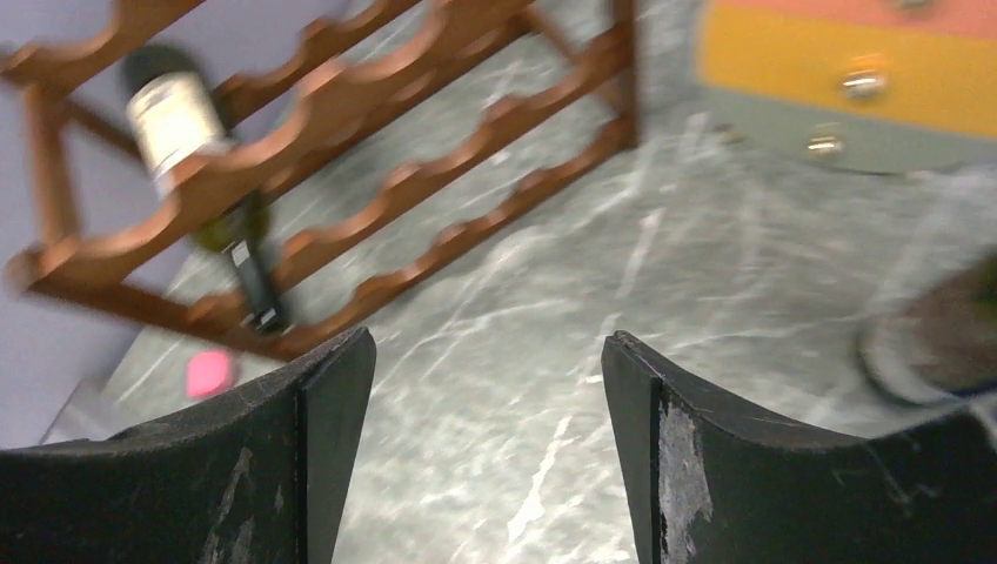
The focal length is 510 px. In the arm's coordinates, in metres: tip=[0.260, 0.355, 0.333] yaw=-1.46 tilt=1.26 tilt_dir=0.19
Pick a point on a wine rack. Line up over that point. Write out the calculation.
Wine rack: pixel (74, 267)
Where the gripper would land: (598, 436)
Gap right in the picture ≈ -0.283 m
Gap up in the picture ≈ 0.083 m
Picture right, in the arm's axes = (cos(yaw), sin(yaw)) = (cos(-1.46), sin(-1.46)) = (0.111, -0.994)
Picture up, in the arm's axes = (-sin(yaw), cos(yaw)) = (0.994, 0.111)
Move = gap right × picture right + gap up × picture up = -0.283 × (0.111, -0.994) + 0.083 × (0.994, 0.111) = (0.051, 0.291) m
New position = tip + move = (0.260, 0.355) + (0.051, 0.291) = (0.311, 0.646) m
Length of the move = √(0.051² + 0.291²) = 0.295 m
Lined up already (within 0.02 m)? 0.295 ≥ 0.02, so no
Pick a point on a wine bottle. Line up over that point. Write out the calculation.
Wine bottle: pixel (181, 128)
Where the gripper would land: (598, 436)
Gap right in the picture ≈ -0.306 m
Gap up in the picture ≈ 0.234 m
Picture right, in the arm's axes = (cos(yaw), sin(yaw)) = (cos(-1.46), sin(-1.46)) = (0.111, -0.994)
Picture up, in the arm's axes = (-sin(yaw), cos(yaw)) = (0.994, 0.111)
Move = gap right × picture right + gap up × picture up = -0.306 × (0.111, -0.994) + 0.234 × (0.994, 0.111) = (0.199, 0.330) m
New position = tip + move = (0.260, 0.355) + (0.199, 0.330) = (0.459, 0.685) m
Length of the move = √(0.199² + 0.330²) = 0.385 m
Lined up already (within 0.02 m)? 0.385 ≥ 0.02, so no
